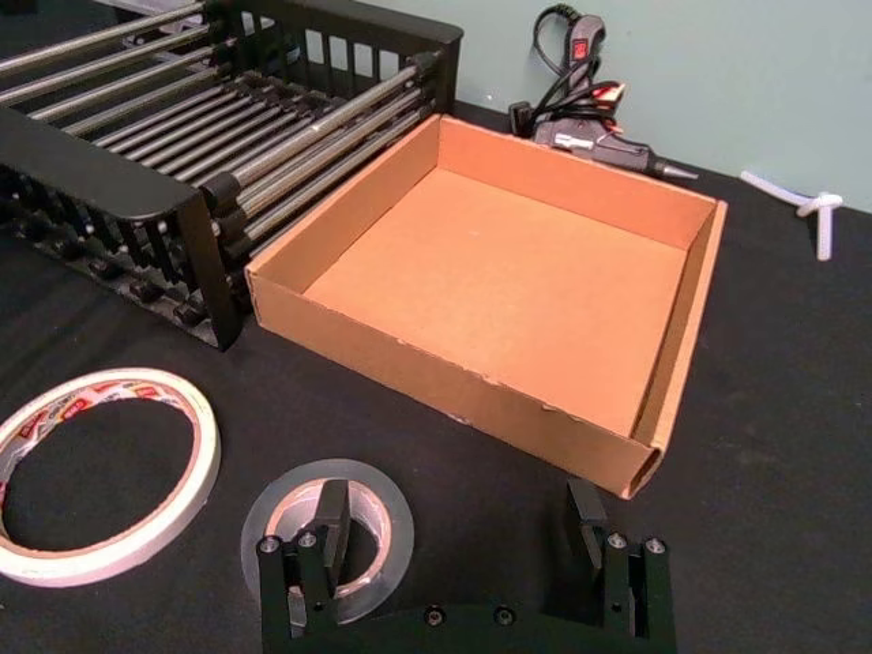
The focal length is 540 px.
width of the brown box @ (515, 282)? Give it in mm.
approx. 202 mm
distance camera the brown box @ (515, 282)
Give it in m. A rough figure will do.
approx. 0.32 m
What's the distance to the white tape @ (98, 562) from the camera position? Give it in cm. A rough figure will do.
approx. 19 cm
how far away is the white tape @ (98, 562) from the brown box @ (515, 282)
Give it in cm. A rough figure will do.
approx. 24 cm
